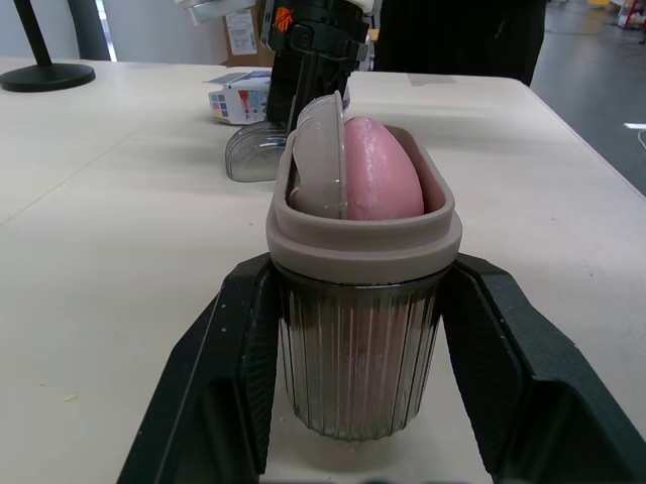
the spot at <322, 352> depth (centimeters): 9
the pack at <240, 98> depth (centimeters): 35
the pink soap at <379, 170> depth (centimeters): 8
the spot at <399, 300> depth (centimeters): 8
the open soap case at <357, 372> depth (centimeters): 9
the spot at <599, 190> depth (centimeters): 28
